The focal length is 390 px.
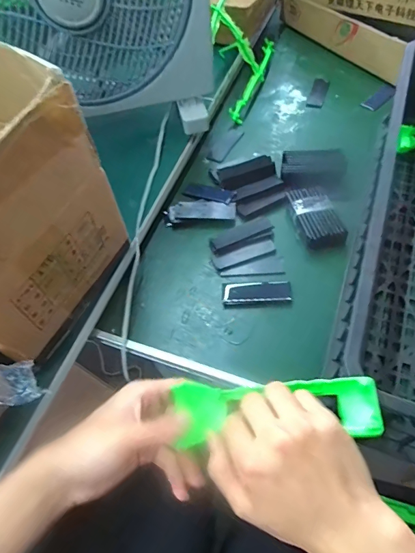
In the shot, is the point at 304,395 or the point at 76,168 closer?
the point at 304,395

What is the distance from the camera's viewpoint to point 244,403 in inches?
11.63

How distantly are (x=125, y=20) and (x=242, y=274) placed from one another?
39.8 centimetres

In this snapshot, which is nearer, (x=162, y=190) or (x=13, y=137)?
(x=13, y=137)

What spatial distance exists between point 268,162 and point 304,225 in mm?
151

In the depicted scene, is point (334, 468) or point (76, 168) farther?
point (76, 168)

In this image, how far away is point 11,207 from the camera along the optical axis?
0.331 meters

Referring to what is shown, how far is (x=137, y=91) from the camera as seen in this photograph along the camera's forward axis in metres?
0.652

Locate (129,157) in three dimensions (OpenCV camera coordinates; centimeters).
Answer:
(-13.2, -20.1, 66.0)

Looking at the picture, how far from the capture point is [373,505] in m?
0.247

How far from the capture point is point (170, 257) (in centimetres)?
58.1

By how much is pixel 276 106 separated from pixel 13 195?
59.4cm

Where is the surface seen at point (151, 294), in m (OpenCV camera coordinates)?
(-0.077, 0.025, 0.542)

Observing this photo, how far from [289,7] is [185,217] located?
0.656m

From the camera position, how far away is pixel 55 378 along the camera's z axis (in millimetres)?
462

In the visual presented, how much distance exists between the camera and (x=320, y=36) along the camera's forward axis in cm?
87.2

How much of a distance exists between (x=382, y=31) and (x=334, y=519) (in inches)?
34.11

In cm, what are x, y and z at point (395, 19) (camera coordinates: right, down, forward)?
(36.1, -49.3, 75.1)

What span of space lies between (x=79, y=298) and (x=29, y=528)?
0.248 meters

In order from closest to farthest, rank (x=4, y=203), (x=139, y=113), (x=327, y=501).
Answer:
(x=327, y=501) → (x=4, y=203) → (x=139, y=113)

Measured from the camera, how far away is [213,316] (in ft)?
1.719

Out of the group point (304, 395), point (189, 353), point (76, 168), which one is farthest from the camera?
point (189, 353)

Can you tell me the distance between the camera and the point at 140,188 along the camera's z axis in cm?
62.0
